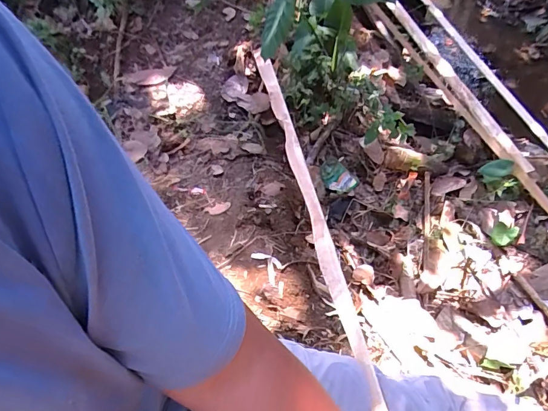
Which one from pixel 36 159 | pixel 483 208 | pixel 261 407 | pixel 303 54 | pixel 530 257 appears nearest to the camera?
pixel 36 159

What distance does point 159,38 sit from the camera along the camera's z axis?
5.018ft

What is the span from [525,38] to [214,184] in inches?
73.91

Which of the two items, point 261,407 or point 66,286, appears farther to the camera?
point 261,407

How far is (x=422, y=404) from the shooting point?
1.827ft

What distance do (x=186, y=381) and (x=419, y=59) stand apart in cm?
157.4

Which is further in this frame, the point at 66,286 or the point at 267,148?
the point at 267,148

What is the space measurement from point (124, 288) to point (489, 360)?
0.934 metres

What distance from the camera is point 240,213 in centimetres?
107.0

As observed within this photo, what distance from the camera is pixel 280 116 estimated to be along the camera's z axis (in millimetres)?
1117

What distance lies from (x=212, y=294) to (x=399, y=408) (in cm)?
39.3

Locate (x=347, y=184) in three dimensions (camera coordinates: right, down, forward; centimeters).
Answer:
(22.4, -5.5, 120.9)

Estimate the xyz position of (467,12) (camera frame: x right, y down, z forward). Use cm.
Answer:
(115.0, -110.3, 245.7)

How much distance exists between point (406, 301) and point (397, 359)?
16.9 cm

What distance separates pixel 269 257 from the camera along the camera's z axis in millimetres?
949

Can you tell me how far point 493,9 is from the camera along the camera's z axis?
7.148 feet

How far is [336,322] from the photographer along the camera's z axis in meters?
0.931

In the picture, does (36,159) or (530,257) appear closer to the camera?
(36,159)

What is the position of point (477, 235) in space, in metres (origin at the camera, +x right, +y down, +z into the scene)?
(0.591, 0.089, 1.116)

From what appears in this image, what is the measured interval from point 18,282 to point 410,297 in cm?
97.3

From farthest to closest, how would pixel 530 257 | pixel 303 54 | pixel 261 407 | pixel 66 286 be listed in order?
pixel 303 54
pixel 530 257
pixel 261 407
pixel 66 286

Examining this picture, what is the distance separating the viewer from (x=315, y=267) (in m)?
1.019

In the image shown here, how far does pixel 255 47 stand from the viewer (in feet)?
4.934
